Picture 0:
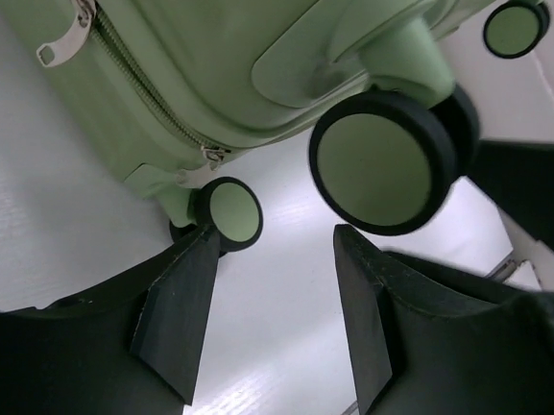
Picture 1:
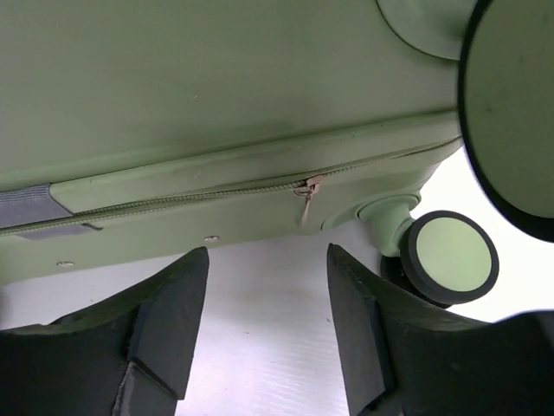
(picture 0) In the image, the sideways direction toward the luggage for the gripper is left.
